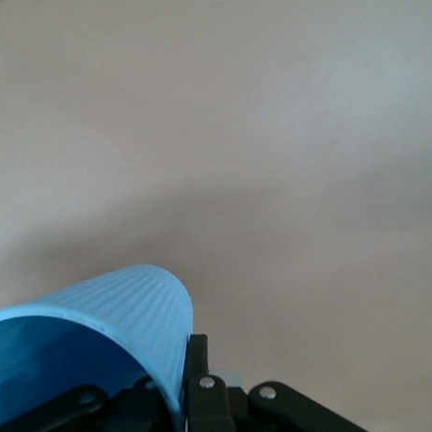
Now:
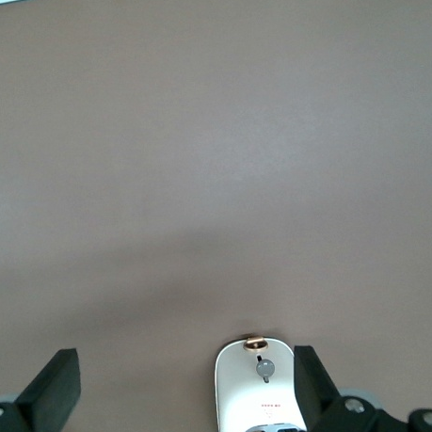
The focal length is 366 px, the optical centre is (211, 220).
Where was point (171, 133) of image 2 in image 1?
[422, 49]
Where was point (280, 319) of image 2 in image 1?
out of view
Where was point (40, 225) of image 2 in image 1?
[233, 208]
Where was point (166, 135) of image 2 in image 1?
[413, 53]
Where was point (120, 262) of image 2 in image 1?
[348, 247]
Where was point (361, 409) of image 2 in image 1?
on the gripper
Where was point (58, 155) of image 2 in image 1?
[252, 108]
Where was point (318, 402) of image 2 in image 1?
on the gripper
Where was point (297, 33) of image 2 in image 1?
out of view
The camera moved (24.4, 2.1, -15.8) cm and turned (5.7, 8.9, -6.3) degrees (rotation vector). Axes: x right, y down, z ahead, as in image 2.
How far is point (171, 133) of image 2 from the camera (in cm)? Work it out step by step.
In image 1: (422, 49)
Lens distortion: small
With the camera's turn undone = (422, 49) rotated by (-5.7, -8.9, 6.3) degrees = (359, 120)
Parallax in x = 359 - 171 = 188 px
Pixels from centre = 359 - 211 = 148 px
Depth = (focal length × move right - pixels from centre × move ahead) / parallax = (366 × 24.4 - 148 × (-15.8)) / 188 = (8930.4 - (-2338.4)) / 188 = 11268.8 / 188 = 59.9 cm
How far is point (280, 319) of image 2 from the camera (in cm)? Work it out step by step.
In image 1: out of view, so can't triangulate
Depth by eye ≈ 61.9 cm
